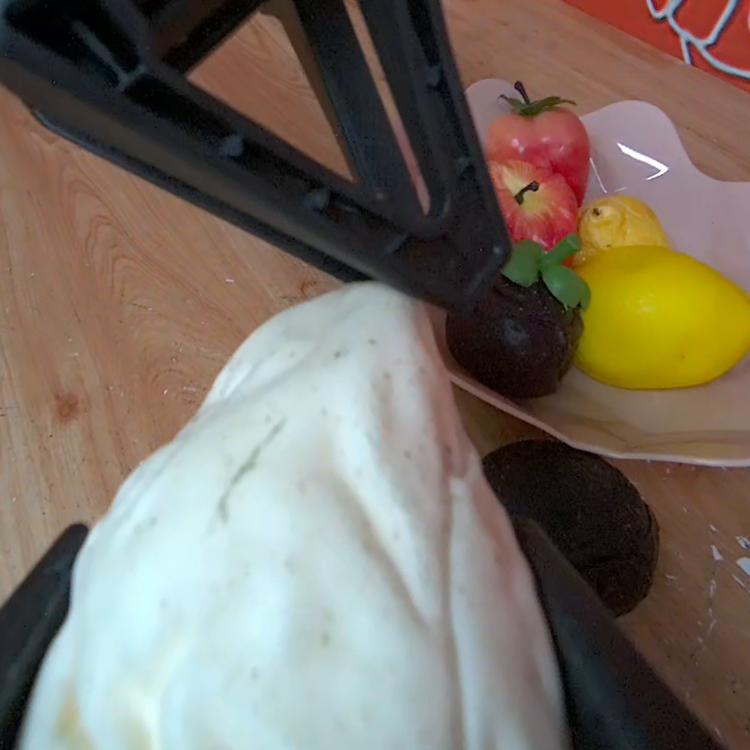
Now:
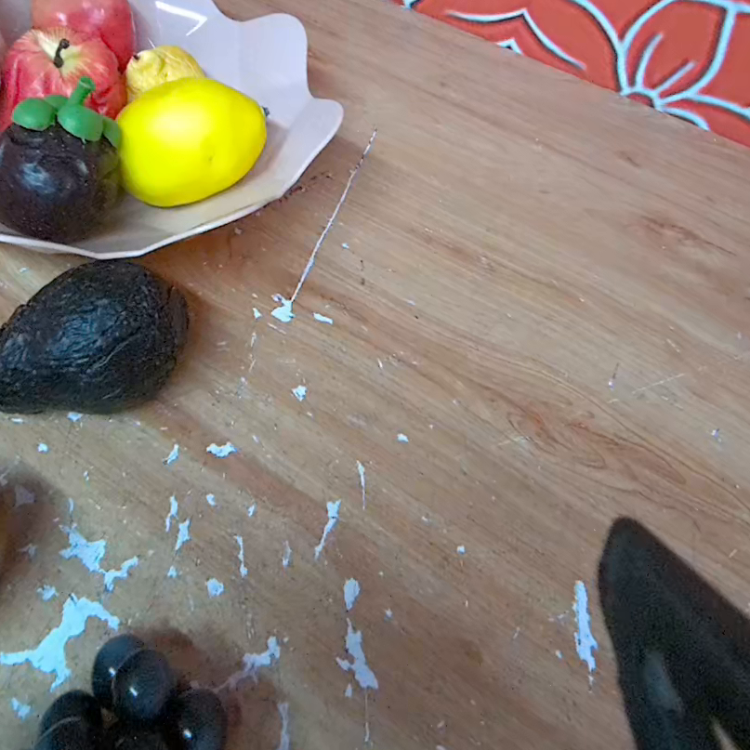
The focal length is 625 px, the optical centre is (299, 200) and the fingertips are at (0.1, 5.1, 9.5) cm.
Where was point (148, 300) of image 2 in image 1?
[632, 522]
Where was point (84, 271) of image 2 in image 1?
[548, 451]
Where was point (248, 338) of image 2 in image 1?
[705, 585]
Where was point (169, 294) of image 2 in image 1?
[647, 516]
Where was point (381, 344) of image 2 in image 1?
out of view
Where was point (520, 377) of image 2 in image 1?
out of view
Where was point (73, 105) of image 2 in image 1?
[556, 264]
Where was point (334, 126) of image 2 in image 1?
out of view
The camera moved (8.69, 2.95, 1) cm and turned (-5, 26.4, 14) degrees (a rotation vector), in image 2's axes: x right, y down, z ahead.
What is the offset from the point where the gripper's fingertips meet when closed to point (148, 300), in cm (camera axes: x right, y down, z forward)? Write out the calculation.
Same point in image 1: (632, 522)
Lens distortion: small
With the camera's turn undone = (632, 522) rotated by (5, -26.4, -14) degrees = (363, 376)
Shift in x = 363 - 148 = 215 px
Pixels from centre = 363 - 299 = 64 px
Depth = (focal length · move right - pixels from centre · move ahead) / shift = (625 · 8.69 - 64 · 1) / 215 = (5431.25 - 64) / 215 = 5367.25 / 215 = 25.0 cm
Right of the camera ≈ -6.1 cm
Down from the camera ≈ 3.7 cm
Offset = (right, down, depth) - fingertips = (-6.1, 3.7, 25.0) - (0.1, 5.1, 9.5) = (-6.2, -1.4, 15.5) cm
Between the fingers? no
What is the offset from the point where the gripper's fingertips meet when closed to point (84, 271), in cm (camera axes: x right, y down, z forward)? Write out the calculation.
Same point in image 1: (548, 451)
Lens distortion: small
With the camera's turn undone = (548, 451) rotated by (5, -26.4, -14) degrees = (288, 345)
Shift in x = 288 - 84 = 204 px
Pixels from centre = 288 - 299 = -11 px
Depth = (focal length · move right - pixels from centre · move ahead) / shift = (625 · 8.69 - (-11) · 1) / 204 = (5431.25 - (-11)) / 204 = 5442.25 / 204 = 26.7 cm
Right of the camera ≈ -9.2 cm
Down from the camera ≈ 2.8 cm
Offset = (right, down, depth) - fingertips = (-9.2, 2.8, 26.7) - (0.1, 5.1, 9.5) = (-9.3, -2.3, 17.2) cm
Between the fingers? no
